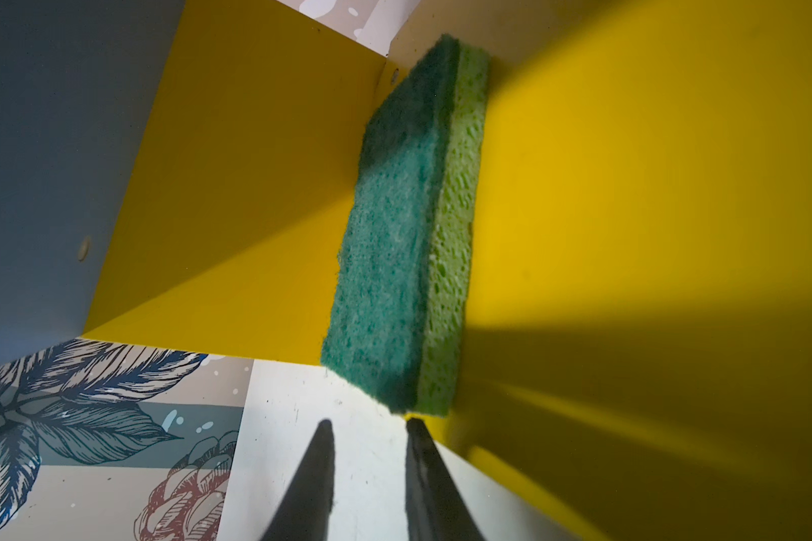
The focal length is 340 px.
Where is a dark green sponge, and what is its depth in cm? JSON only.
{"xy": [403, 227], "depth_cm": 11.3}
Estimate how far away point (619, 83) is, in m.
0.074
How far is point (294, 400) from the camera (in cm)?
28.5
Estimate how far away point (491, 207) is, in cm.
10.3
